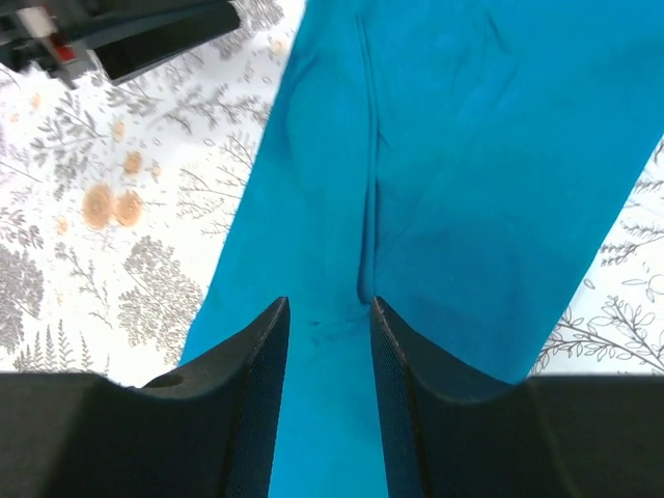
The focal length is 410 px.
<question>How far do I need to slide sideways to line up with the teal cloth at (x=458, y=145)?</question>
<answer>It's 68 millimetres to the right.</answer>
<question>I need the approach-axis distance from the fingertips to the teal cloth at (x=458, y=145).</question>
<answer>102 millimetres along the approach axis.</answer>
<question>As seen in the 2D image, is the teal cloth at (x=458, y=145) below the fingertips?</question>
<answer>No.</answer>
